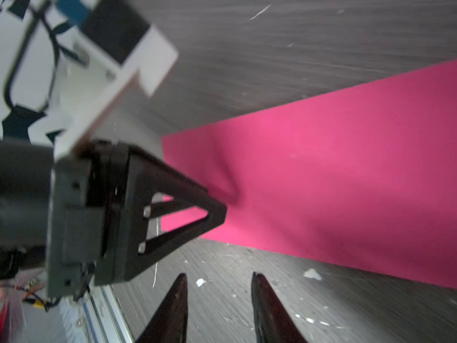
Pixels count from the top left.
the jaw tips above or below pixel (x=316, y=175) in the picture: below
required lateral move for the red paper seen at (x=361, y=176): right
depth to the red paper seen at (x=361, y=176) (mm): 127
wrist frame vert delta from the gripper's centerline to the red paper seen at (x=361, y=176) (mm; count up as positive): 29
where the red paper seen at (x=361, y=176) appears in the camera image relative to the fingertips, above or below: above
